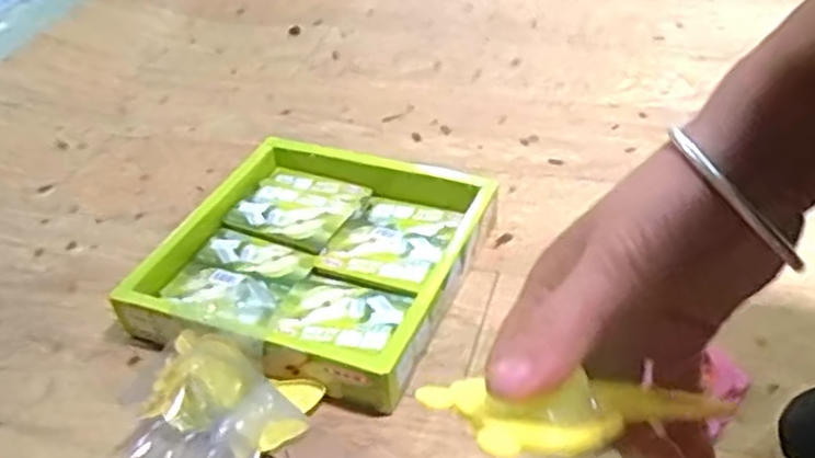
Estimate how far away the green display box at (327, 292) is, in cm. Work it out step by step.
Endpoints: (115, 286), (411, 377)
Real size ≈ 22.5 cm
Size in pixels = √((411 − 115)² + (377 − 286)²) = 310 px
Focal length ≈ 800 px
Depth = focal length × real size / size in pixels = 800 × 22.5 / 310 = 58.1 cm
